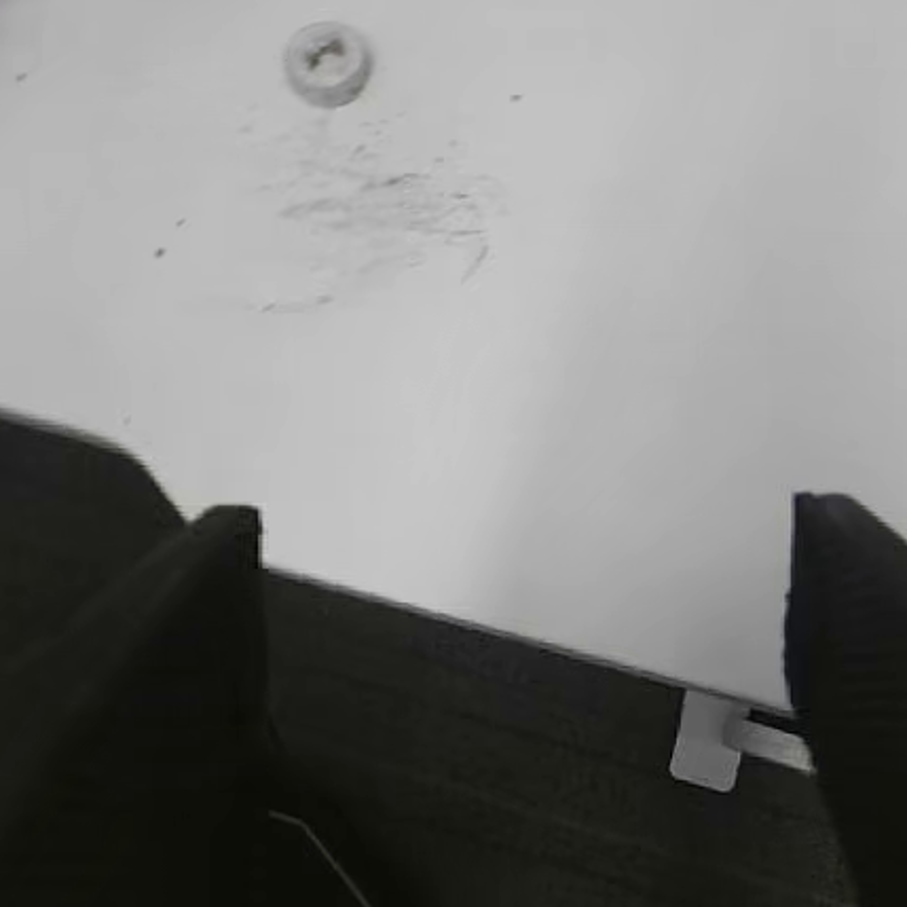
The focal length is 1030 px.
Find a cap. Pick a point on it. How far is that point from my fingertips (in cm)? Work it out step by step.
Where the fingertips would meet: at (534, 578), depth ≈ 12.1 cm
Cap: at (324, 64), depth ≈ 37.9 cm
Forward = object depth - fingertip depth = 37.9 - 12.1 = 25.8 cm
Right of the fingertips ≈ -7.9 cm
Down from the fingertips ≈ -13.3 cm
Distance = sqrt(forward^2 + right^2 + down^2) = sqrt(25.8^2 + (-7.9)^2 + (-13.3)^2) = 30.1 cm
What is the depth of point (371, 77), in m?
0.390
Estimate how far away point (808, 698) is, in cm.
11.3
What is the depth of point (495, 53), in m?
0.395
